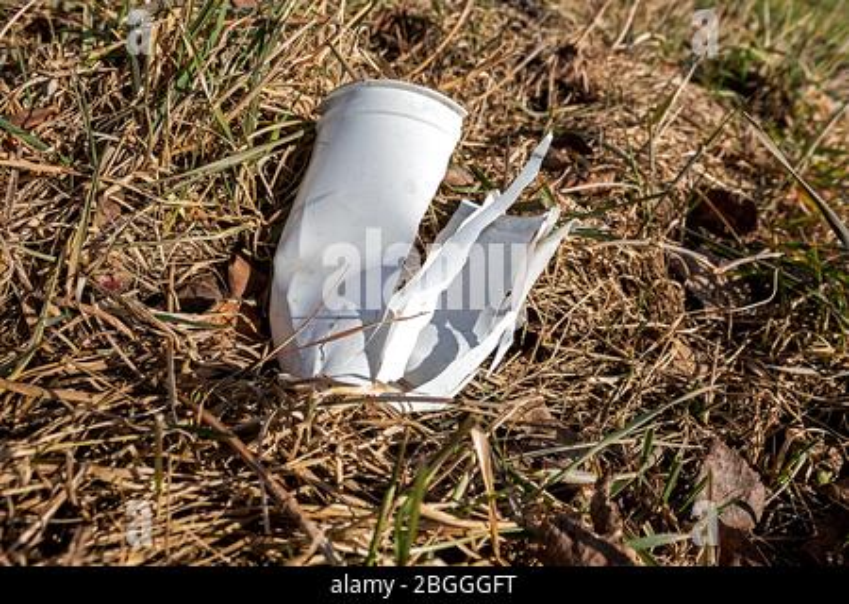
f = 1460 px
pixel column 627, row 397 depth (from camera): 719 mm
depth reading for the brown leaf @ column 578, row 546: 607 mm
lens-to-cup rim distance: 694 mm
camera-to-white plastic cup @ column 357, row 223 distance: 677 mm
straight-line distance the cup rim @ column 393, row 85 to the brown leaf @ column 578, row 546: 236 mm
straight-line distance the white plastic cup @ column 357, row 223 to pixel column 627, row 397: 161 mm
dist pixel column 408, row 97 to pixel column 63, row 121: 174 mm
